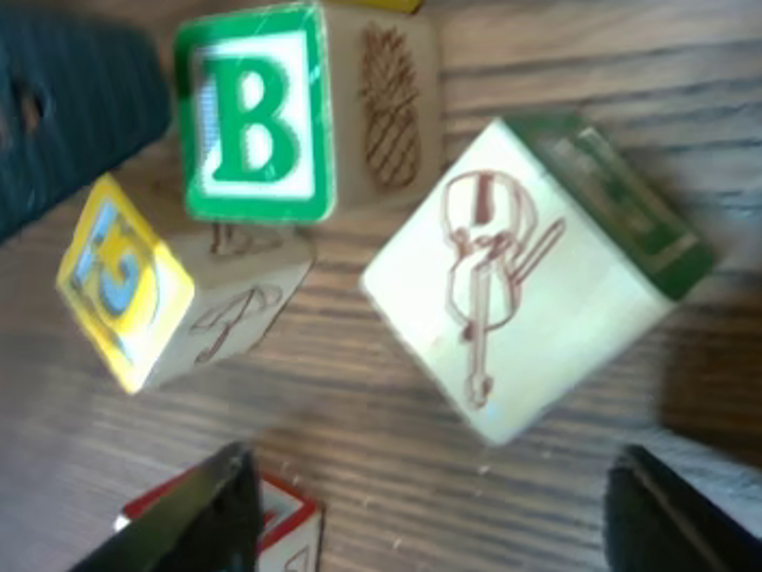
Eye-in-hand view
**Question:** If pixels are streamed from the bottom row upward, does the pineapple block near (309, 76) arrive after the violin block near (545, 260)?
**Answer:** yes

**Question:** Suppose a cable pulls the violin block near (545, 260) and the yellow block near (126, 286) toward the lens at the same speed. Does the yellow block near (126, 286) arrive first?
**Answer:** no

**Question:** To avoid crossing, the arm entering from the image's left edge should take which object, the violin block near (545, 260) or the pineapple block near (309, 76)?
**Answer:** the pineapple block

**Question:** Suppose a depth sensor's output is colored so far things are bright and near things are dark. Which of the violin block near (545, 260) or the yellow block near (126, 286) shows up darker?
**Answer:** the violin block

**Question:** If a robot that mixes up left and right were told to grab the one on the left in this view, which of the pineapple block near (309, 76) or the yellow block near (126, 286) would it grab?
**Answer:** the pineapple block

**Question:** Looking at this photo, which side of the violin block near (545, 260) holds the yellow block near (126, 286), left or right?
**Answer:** left

